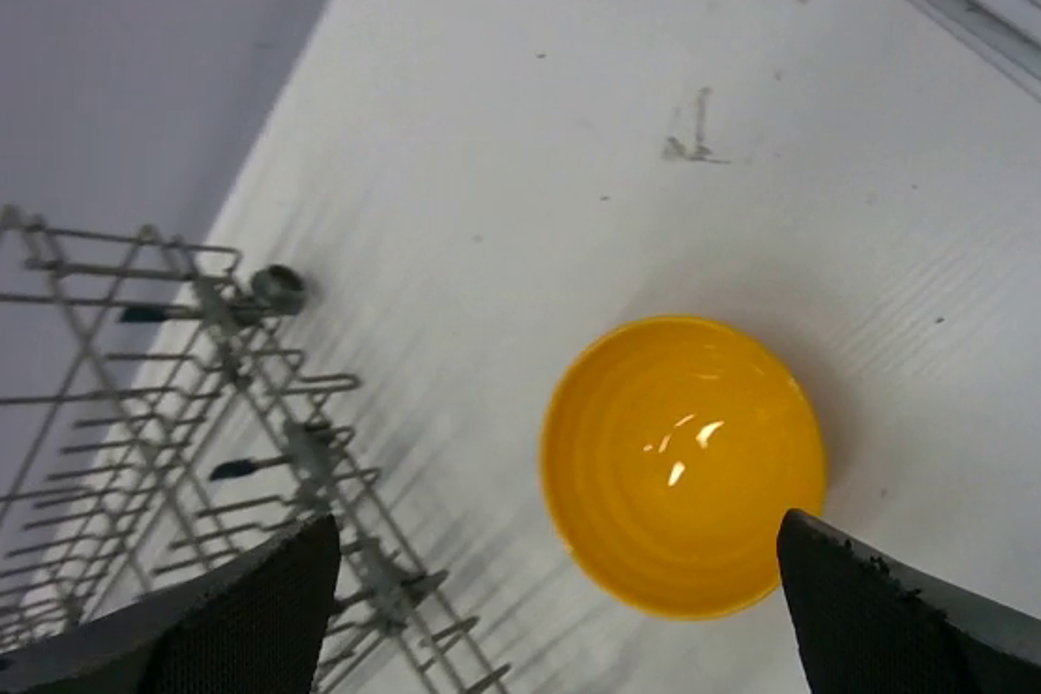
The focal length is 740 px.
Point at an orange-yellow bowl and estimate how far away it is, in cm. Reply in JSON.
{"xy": [683, 524], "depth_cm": 32.9}
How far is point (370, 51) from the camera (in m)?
0.436
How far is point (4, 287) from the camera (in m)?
0.486
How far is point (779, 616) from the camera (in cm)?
33.0
